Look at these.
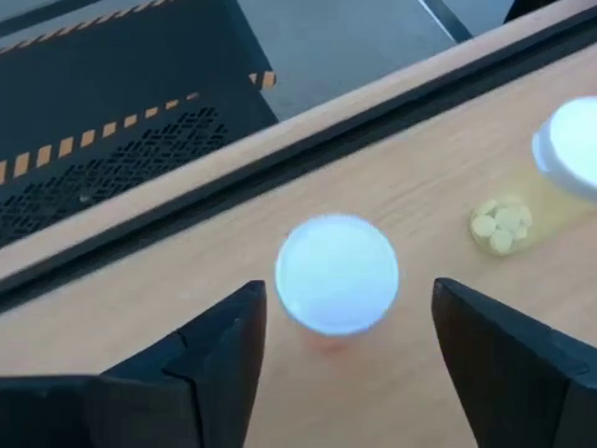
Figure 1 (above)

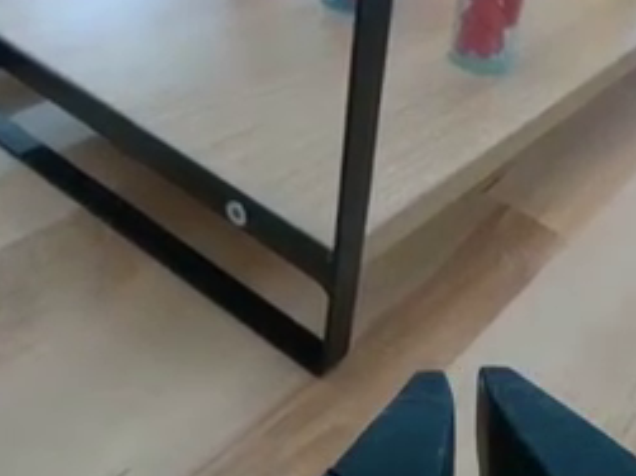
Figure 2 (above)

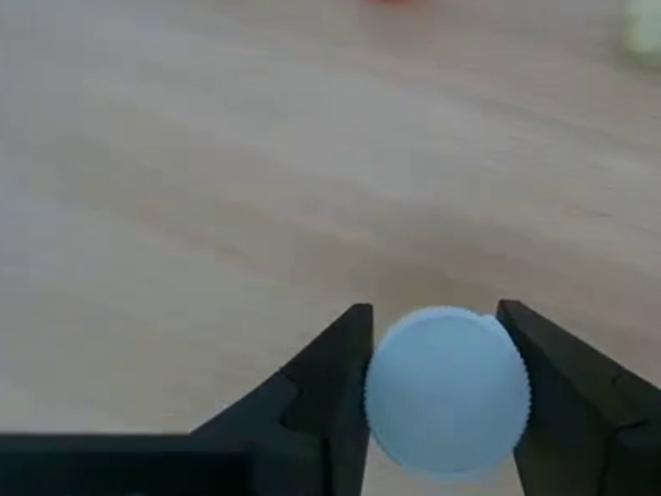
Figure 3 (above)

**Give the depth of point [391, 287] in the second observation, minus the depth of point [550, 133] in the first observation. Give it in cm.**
16.6 cm.

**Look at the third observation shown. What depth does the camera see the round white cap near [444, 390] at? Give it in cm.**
About 7.8 cm.

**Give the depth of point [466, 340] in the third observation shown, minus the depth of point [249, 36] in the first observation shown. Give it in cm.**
-120.4 cm.

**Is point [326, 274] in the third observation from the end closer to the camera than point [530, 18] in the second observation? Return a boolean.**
True

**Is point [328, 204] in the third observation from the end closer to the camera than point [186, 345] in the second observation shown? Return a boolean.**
True

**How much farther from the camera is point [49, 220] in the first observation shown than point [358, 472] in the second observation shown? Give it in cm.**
42.1 cm.

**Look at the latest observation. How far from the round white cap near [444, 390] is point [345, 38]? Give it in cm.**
About 9.6 cm.

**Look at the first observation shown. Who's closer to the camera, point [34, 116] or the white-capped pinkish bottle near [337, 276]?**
The white-capped pinkish bottle near [337, 276].

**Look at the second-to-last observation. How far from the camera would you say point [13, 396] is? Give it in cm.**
About 21.4 cm.

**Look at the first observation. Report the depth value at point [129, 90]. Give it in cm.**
About 117.4 cm.

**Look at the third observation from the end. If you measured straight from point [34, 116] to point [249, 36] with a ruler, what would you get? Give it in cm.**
About 66.8 cm.

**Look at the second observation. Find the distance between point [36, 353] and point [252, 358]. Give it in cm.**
About 5.7 cm.

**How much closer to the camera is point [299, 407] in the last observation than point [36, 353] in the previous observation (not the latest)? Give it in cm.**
16.1 cm.

